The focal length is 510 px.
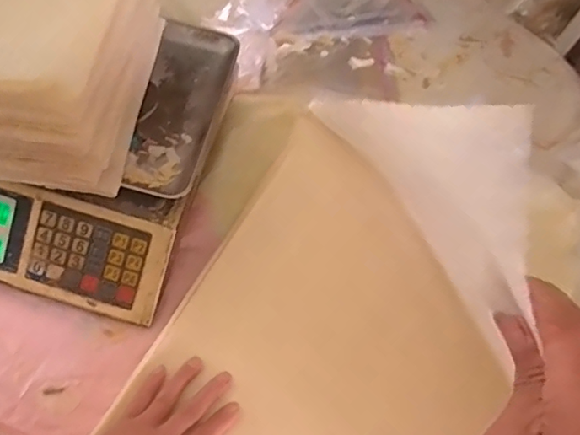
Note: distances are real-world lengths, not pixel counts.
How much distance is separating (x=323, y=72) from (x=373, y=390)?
0.430 m

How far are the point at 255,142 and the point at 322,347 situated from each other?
0.263m

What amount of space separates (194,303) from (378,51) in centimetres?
49.1

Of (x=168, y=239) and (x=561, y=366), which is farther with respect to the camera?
(x=168, y=239)

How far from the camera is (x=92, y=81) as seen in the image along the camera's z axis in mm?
369

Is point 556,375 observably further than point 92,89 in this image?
No

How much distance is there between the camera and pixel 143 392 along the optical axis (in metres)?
0.417

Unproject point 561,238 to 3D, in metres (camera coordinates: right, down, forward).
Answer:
(0.292, 0.026, 0.619)

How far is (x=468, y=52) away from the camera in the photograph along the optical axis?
82.2 cm

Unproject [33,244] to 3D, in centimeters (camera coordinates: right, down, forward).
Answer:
(-24.3, 2.5, 44.9)

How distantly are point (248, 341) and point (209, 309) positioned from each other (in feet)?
0.158

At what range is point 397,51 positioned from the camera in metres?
0.793

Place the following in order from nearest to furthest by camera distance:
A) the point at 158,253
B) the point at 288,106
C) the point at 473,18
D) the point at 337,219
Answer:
the point at 158,253, the point at 337,219, the point at 288,106, the point at 473,18

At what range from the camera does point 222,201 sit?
1.925 feet

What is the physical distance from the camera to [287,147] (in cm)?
62.2

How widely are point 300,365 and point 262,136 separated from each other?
0.931 feet

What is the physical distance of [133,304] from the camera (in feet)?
1.507

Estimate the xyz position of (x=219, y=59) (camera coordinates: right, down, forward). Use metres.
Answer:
(-0.080, -0.171, 0.563)

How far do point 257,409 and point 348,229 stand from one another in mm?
223

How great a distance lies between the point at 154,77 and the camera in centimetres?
53.1

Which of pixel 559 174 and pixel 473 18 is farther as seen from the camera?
pixel 473 18

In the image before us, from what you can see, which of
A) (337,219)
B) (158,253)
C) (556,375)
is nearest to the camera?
(556,375)

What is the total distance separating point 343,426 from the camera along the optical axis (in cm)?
46.5
